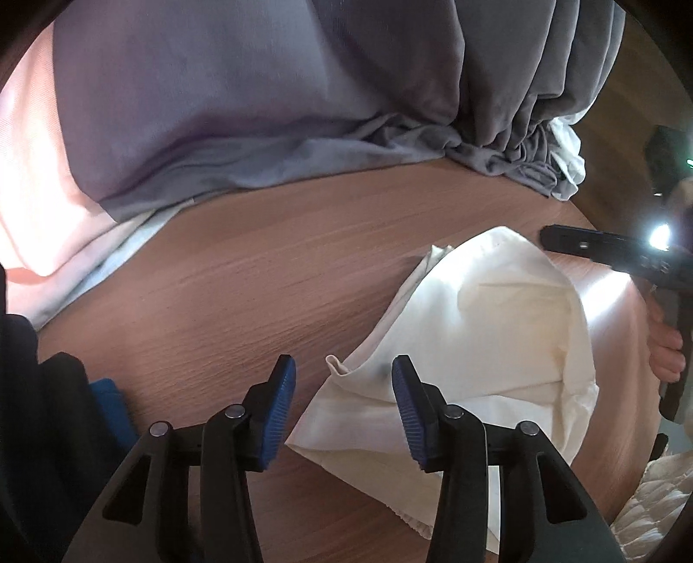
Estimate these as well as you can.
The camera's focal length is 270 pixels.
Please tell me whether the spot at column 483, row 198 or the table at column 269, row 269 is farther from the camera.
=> The spot at column 483, row 198
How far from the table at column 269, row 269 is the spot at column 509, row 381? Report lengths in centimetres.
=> 21.8 centimetres
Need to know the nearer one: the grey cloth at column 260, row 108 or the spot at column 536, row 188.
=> The grey cloth at column 260, row 108
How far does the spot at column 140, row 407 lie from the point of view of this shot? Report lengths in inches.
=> 5.9 inches
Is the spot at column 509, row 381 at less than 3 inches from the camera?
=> No
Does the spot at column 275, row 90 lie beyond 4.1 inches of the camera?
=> Yes
